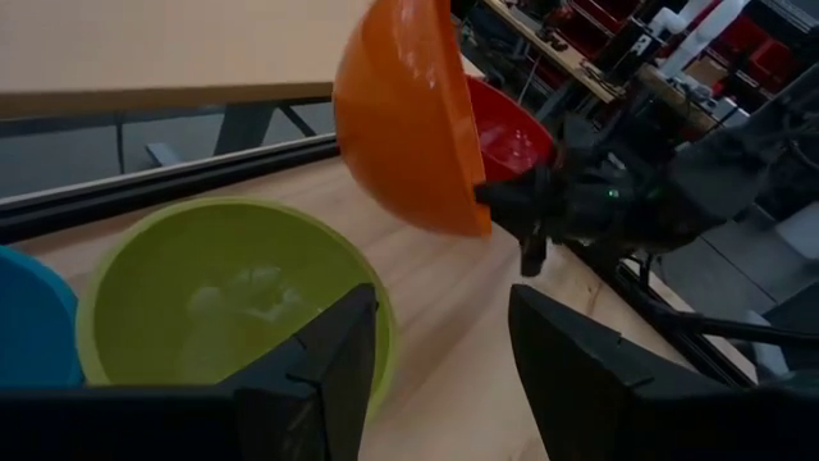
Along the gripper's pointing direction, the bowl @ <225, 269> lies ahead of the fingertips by 19.0cm.
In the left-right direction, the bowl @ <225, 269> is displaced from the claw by 15.3cm left.
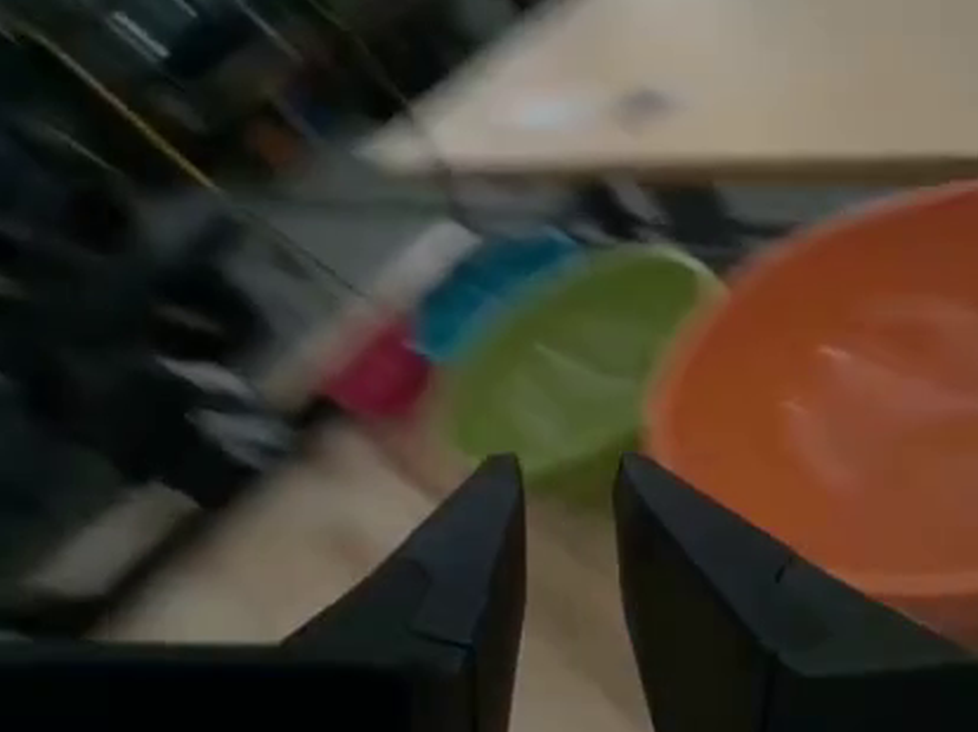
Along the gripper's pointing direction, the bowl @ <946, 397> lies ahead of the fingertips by 22.0cm.
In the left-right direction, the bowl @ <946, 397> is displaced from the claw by 19.4cm right.
